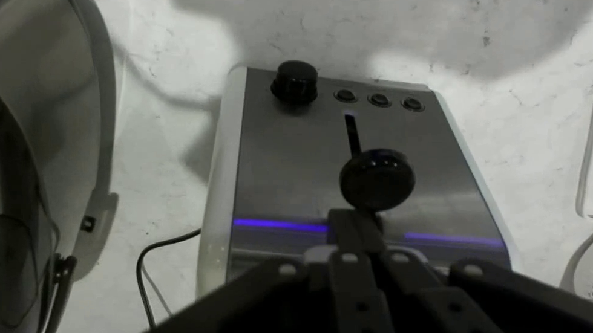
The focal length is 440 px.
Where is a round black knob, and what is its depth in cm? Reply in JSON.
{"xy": [377, 180], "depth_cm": 19.1}
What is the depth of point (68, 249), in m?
0.32
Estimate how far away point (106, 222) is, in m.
0.45
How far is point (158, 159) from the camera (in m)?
0.39
